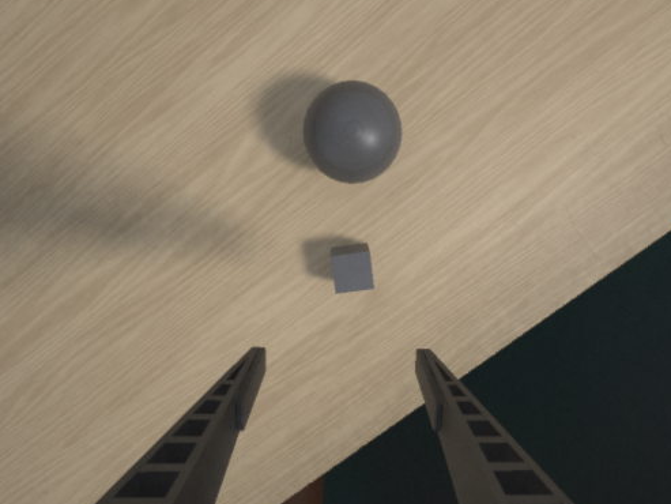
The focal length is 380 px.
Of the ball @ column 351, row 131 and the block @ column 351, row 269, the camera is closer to the ball.
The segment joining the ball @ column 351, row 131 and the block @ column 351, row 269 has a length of 3 inches.
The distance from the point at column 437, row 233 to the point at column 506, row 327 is 4 inches.
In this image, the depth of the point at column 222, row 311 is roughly 11 inches.
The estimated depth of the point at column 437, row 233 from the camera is 10 inches.
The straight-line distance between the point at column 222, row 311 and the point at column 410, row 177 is 6 inches.
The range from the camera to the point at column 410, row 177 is 10 inches.
